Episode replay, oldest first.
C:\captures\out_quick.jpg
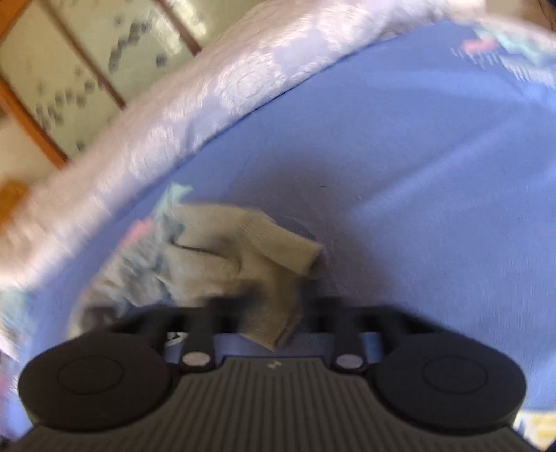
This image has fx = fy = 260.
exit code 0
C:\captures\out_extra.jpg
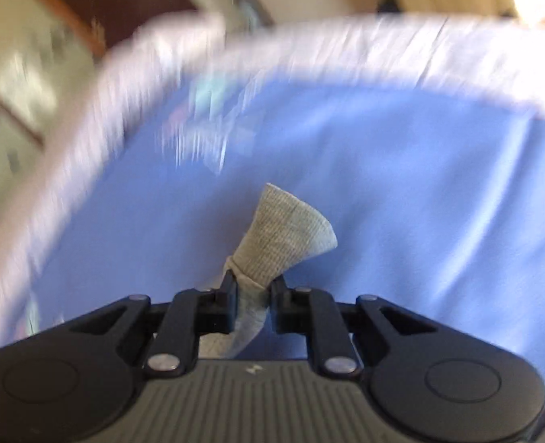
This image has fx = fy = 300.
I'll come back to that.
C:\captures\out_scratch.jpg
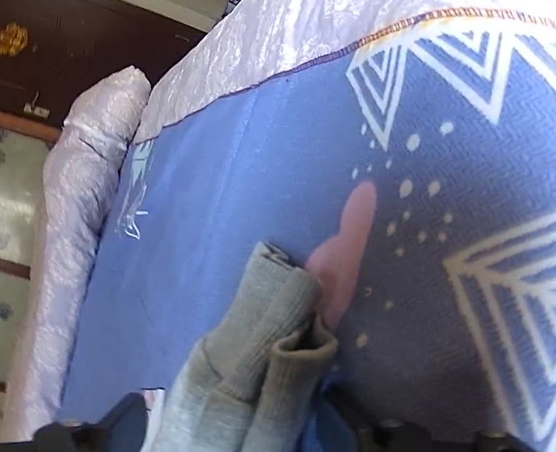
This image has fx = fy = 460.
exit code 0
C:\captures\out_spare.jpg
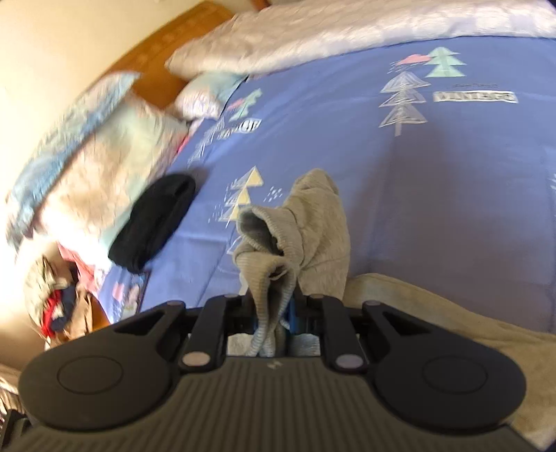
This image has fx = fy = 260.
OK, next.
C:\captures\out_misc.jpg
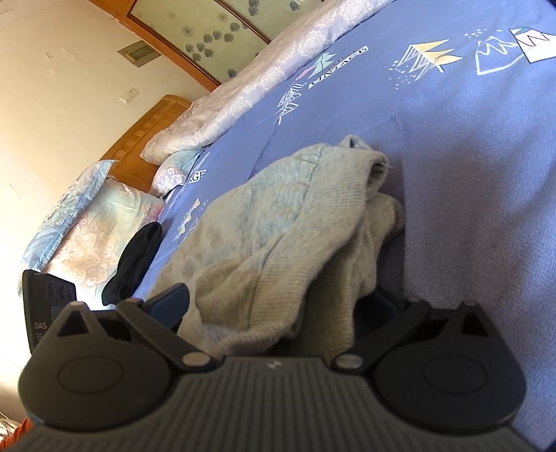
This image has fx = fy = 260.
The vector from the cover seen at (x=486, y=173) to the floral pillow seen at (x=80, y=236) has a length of 41.4 inches.
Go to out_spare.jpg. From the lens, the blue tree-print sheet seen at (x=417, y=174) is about 12.2 inches away.
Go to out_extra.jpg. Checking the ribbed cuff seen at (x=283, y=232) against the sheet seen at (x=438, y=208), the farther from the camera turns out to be the sheet.
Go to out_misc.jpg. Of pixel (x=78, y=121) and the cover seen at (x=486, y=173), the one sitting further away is pixel (x=78, y=121).
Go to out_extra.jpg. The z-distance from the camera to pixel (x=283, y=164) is 11.5 inches.
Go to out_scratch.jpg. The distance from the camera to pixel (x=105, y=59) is 95.7 inches.
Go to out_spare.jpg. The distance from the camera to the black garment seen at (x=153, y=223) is 21.9 inches.
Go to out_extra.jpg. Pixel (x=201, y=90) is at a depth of 21.6 inches.
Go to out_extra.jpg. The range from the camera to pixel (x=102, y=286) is 14.5 inches.
